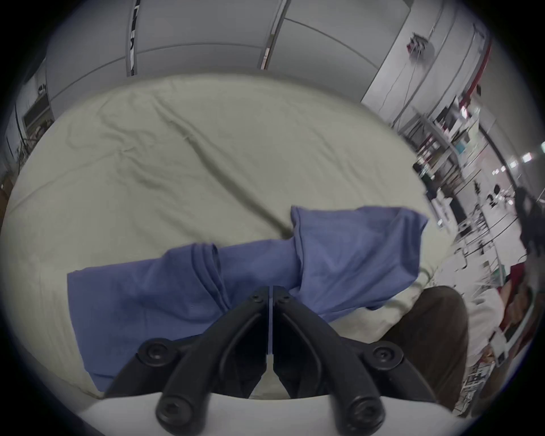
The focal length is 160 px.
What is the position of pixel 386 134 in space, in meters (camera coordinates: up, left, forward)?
(0.435, -0.583, 0.618)

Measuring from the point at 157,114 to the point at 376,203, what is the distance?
18.22 inches

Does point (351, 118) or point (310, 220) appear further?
point (351, 118)

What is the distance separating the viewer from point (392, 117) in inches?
59.98

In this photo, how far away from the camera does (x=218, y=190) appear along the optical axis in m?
0.182

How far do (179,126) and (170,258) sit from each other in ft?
0.732

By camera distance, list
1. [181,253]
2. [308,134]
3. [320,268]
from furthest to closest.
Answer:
[308,134] > [320,268] > [181,253]

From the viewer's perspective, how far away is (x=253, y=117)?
0.283 meters

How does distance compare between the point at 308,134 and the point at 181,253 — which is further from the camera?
the point at 308,134

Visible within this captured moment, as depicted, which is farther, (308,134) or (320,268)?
(308,134)

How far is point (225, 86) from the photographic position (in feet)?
1.150

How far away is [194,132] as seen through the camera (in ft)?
0.709

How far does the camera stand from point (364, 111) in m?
0.721

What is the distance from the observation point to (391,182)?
34.2cm

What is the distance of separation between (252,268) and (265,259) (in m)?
0.014

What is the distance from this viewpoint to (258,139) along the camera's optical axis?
24.9 centimetres

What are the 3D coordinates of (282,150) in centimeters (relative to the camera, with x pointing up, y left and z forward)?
(11.4, -1.6, 25.3)

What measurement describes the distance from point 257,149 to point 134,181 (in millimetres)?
182

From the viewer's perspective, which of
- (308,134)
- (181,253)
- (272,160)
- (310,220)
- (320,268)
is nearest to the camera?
(181,253)

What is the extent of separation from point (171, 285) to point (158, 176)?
135 millimetres

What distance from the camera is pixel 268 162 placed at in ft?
0.749

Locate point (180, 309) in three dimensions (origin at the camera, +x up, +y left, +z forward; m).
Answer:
(-0.076, 0.077, 0.108)

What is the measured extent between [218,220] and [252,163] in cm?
9.9
